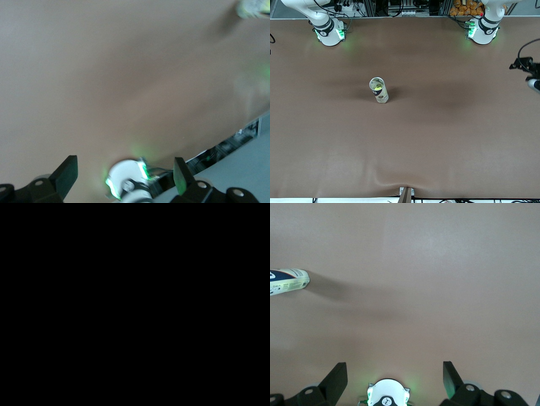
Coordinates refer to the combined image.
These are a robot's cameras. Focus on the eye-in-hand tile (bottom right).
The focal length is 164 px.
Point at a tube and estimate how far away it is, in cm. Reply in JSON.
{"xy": [289, 281], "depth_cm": 50.3}
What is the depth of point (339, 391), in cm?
13.1
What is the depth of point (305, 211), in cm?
55.3
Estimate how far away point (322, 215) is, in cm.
55.6
